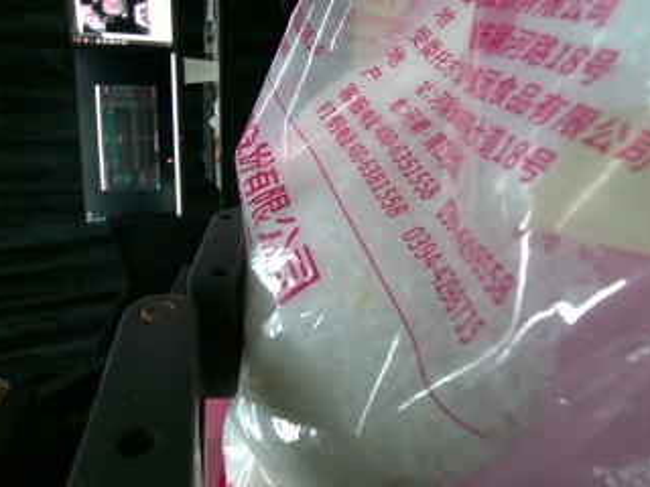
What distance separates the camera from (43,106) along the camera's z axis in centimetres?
232.9

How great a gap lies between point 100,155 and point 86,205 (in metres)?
0.25

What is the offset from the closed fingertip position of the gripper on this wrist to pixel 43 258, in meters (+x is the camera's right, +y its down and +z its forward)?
(-1.715, 0.091, 2.441)

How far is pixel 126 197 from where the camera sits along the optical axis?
1947mm

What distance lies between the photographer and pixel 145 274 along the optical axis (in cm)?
207.5

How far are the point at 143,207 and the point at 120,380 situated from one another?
82.04 inches

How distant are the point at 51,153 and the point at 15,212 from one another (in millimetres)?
426

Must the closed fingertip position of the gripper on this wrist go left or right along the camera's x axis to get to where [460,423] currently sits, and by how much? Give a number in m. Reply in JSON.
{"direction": "right", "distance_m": 0.019}

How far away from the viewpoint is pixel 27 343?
266.3 cm

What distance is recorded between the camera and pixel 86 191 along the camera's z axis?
6.280 feet

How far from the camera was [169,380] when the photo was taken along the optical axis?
60 mm

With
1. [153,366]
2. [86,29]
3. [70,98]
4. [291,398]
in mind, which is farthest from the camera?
[70,98]

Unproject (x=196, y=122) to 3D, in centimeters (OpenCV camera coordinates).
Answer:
(-56.4, -52.7, 188.4)

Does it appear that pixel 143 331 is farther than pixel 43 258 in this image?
No

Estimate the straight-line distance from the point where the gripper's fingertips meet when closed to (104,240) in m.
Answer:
2.82

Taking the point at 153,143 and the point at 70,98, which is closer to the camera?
the point at 153,143

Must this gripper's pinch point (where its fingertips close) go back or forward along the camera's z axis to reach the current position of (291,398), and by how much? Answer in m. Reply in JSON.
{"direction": "back", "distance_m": 0.029}

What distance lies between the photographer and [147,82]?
1.83 metres

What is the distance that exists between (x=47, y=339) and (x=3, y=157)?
1.15 meters

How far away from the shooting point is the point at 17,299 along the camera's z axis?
8.488 feet

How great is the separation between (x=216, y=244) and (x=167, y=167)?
6.506ft

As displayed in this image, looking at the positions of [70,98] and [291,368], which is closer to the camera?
[291,368]

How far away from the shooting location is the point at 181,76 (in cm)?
182.6

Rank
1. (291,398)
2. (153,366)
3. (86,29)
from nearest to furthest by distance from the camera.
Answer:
(153,366) → (291,398) → (86,29)

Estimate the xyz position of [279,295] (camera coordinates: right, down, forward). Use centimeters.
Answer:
(-0.9, 1.0, 8.6)

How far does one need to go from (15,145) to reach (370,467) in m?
2.94

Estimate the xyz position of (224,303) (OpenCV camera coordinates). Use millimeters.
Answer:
(-20, 12, 86)
